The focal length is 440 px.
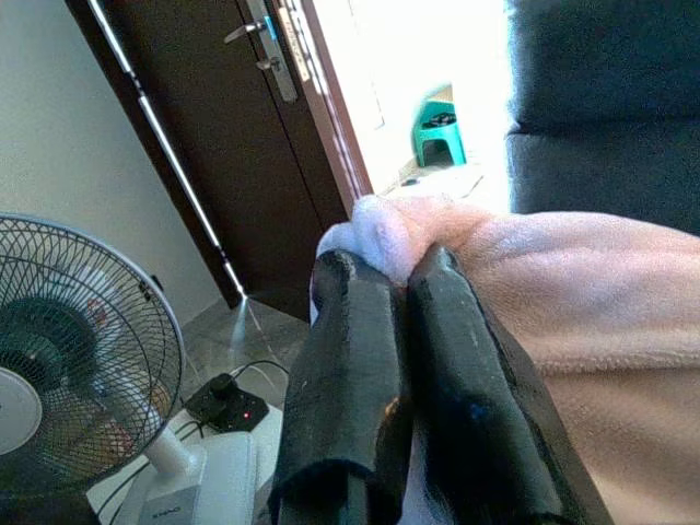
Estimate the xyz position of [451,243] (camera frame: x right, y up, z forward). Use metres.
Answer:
(0.023, 0.002, 0.102)

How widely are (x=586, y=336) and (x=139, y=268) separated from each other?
1.573ft

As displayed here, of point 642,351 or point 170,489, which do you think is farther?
point 170,489

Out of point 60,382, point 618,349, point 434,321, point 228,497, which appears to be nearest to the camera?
point 434,321

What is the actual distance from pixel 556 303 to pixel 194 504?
2.668 ft

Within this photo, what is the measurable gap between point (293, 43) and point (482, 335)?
1.103 meters

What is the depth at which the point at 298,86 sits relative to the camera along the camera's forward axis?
1.092 metres

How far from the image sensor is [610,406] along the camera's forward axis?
0.282 ft

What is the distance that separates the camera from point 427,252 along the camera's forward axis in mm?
89

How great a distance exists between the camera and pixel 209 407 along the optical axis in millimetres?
934

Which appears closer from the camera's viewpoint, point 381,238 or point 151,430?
point 381,238

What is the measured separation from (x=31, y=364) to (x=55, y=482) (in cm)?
12.6

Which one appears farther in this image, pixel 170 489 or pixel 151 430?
pixel 170 489

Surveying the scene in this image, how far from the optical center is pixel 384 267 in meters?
0.082

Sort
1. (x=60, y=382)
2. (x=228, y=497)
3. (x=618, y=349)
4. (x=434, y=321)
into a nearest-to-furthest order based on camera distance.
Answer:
(x=434, y=321)
(x=618, y=349)
(x=60, y=382)
(x=228, y=497)

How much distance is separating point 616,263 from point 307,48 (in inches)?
42.43

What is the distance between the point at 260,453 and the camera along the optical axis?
0.831 m

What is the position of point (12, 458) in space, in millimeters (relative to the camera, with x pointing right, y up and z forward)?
(-336, -205, 433)

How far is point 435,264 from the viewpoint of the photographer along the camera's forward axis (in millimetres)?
82

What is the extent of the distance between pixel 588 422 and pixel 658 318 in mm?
26

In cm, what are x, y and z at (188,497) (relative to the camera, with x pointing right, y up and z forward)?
(-27.7, -41.8, 74.3)

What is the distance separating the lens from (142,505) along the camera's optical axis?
0.742 m

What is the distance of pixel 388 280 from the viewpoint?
7.9 centimetres
